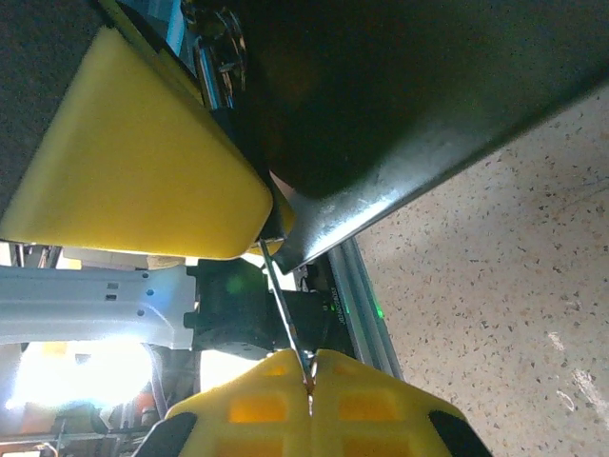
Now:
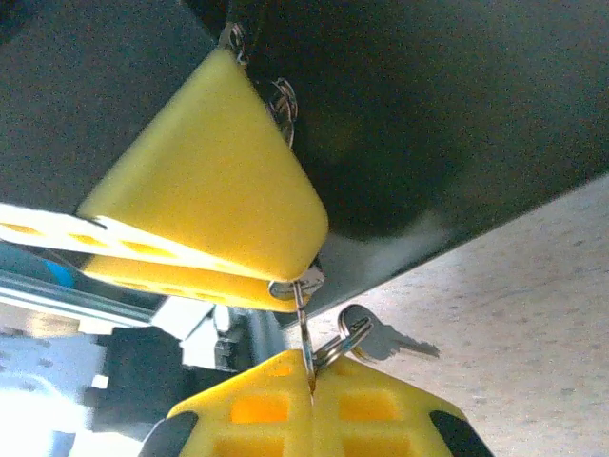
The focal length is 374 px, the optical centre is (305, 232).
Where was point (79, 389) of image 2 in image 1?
[179, 314]
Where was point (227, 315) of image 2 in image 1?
hidden
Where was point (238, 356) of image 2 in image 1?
[316, 277]
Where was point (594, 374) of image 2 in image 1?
out of view
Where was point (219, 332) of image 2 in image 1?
hidden
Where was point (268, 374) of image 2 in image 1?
on the gripper
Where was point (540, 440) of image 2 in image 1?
out of view
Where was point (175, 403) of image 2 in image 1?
[263, 323]
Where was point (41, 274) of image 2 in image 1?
hidden
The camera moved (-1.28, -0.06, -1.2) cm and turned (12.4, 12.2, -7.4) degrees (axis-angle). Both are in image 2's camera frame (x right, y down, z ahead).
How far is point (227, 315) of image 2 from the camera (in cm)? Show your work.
Same point in image 1: hidden, so can't triangulate
Estimated depth ≈ 47.8 cm
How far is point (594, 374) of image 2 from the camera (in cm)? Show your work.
Same point in image 1: out of view, so can't triangulate
Estimated depth ≈ 18.2 cm
